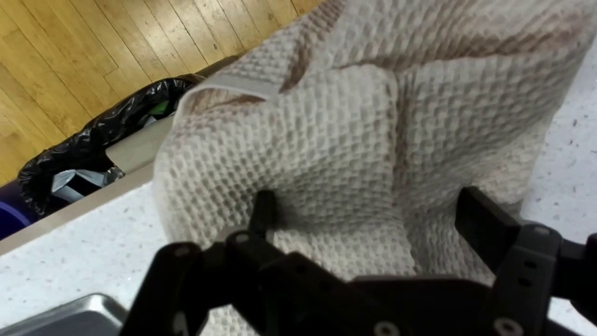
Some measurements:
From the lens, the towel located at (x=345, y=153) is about 5 in away.
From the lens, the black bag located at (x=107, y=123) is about 20 in away.
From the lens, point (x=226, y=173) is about 5 in away.
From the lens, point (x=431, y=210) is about 6 in away.
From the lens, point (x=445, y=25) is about 5 in away.
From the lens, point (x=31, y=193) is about 24 in away.
